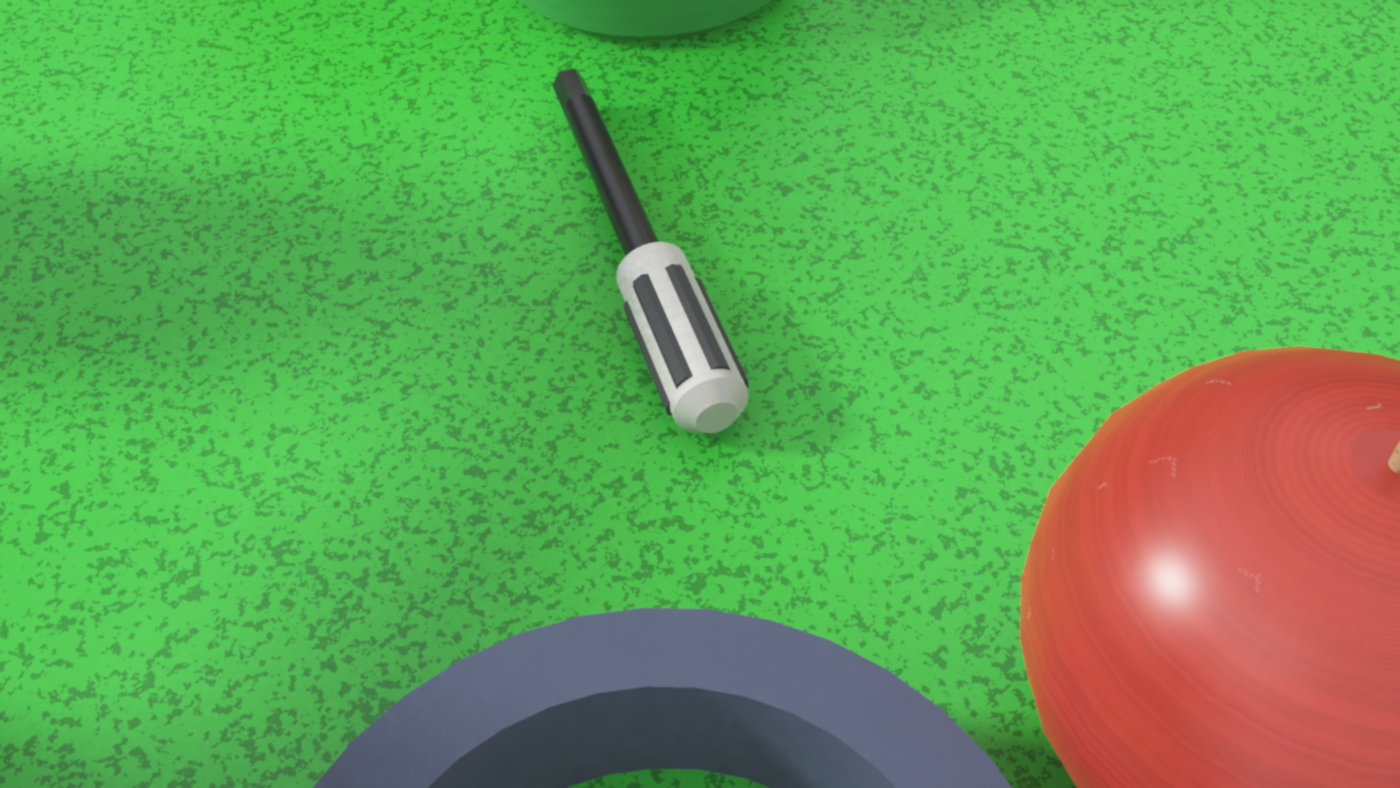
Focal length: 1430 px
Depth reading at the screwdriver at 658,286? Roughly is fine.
approx. 254 millimetres
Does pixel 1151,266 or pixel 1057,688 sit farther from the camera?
pixel 1151,266
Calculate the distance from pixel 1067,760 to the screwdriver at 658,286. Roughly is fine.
approx. 112 millimetres
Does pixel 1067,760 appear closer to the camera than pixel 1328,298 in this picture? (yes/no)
yes
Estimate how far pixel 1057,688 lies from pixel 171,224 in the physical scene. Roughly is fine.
approx. 200 millimetres
